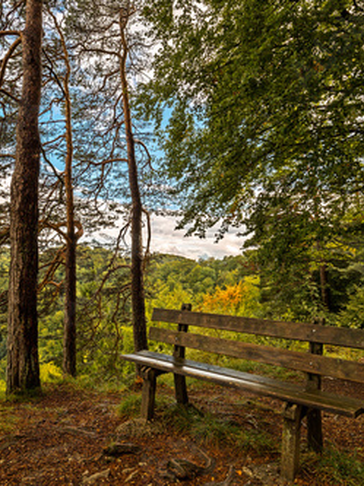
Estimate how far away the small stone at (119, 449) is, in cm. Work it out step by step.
Edge pixels: (103, 449), (140, 448)
Actual span: about 33.8 cm
Span in the image = sqrt((140 - 103)^2 + (449 - 448)^2) = 37 px
Focal length: about 310 px
Depth = focal length * actual span / span in the image = 310 * 33.8 / 37 = 283.2 cm
